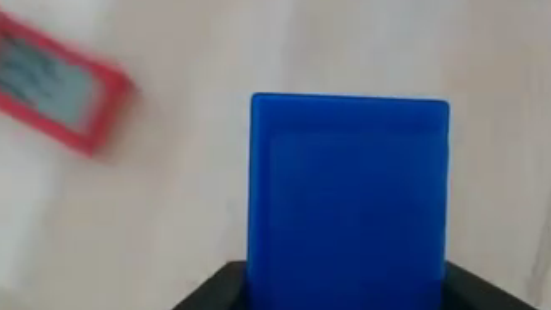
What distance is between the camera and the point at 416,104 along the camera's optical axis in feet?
0.30

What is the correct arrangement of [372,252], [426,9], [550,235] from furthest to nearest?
[426,9] → [550,235] → [372,252]

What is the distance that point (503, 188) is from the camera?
8.08 inches

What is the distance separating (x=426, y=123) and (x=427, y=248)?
21 millimetres

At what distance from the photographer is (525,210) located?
0.666 ft

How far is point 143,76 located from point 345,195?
0.15 meters

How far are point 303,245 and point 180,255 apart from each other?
0.421 ft

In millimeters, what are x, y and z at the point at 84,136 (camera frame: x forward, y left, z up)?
(207, 72, 7)

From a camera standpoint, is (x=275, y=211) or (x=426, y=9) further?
(x=426, y=9)

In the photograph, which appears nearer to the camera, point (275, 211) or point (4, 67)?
point (275, 211)

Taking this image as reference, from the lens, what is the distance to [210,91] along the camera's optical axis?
0.22 meters

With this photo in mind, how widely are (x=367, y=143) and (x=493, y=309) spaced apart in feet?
0.11

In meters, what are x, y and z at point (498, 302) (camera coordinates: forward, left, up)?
(0.083, -0.035, -0.023)

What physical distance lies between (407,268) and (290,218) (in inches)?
0.85

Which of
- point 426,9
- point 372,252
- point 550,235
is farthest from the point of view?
point 426,9

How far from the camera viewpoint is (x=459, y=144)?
0.21 m

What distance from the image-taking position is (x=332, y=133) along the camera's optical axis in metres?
0.09

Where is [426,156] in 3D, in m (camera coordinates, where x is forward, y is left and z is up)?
(0.092, -0.026, 0.000)

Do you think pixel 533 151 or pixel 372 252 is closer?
pixel 372 252

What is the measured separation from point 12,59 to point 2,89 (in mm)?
12

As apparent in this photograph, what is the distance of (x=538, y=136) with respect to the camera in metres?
0.21

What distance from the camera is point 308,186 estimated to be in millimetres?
92

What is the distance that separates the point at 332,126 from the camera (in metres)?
0.09
